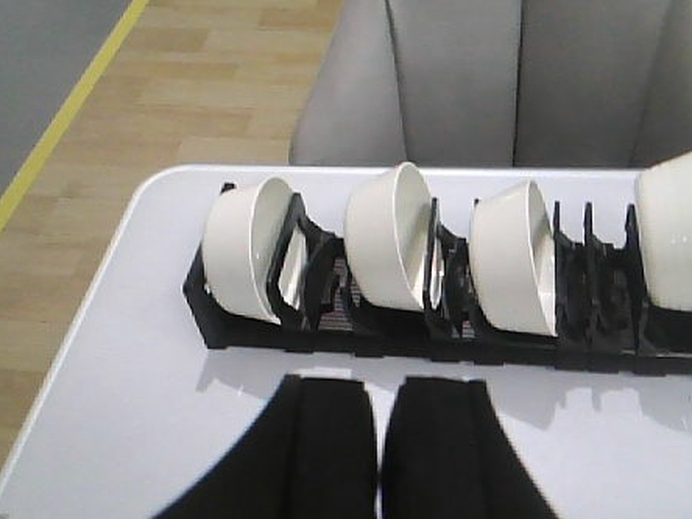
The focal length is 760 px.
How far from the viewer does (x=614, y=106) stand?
78.3 centimetres

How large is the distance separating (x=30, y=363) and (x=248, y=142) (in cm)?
78.1

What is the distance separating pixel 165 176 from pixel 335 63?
0.205 m

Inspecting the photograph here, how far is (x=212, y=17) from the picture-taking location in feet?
8.228

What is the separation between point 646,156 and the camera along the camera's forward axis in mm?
780

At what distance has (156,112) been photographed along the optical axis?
85.63 inches

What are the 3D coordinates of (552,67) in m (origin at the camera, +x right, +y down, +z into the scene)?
(0.217, -0.202, 0.797)

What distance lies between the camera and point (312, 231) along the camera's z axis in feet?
2.165

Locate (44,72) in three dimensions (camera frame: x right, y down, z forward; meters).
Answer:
(-0.820, -0.510, 2.142)

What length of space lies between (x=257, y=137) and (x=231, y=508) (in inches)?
79.05

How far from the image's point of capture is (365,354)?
1.993 ft

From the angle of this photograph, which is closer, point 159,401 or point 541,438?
point 541,438

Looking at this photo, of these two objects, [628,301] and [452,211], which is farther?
[452,211]

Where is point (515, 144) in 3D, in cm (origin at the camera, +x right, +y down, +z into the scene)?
(19.1, -13.0, 85.3)

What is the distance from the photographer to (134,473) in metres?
0.568

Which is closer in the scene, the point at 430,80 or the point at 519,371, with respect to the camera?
the point at 519,371

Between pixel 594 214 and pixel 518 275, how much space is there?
0.195 metres

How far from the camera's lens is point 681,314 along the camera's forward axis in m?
0.548

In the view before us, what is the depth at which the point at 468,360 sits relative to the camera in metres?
0.594

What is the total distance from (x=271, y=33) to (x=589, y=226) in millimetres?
1959

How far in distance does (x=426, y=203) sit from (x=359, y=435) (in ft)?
1.742

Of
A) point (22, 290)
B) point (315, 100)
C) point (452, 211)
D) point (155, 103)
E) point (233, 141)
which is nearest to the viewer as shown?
point (452, 211)

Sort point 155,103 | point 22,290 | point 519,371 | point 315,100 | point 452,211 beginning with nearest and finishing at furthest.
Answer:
1. point 519,371
2. point 452,211
3. point 315,100
4. point 22,290
5. point 155,103
